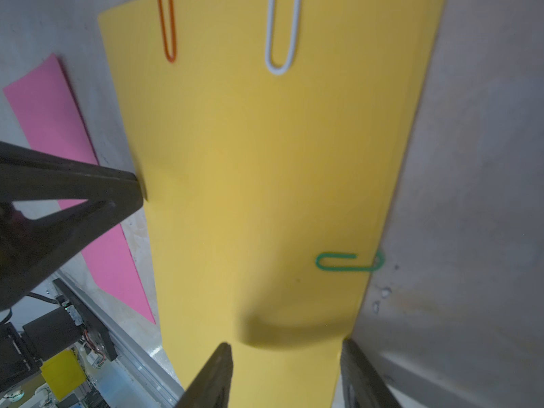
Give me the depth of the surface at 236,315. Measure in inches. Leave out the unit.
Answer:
4.8
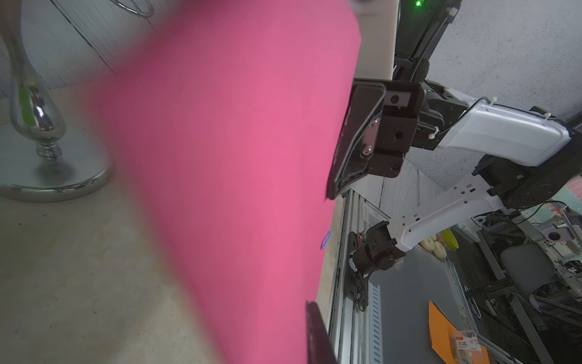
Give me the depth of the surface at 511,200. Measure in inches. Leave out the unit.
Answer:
12.6
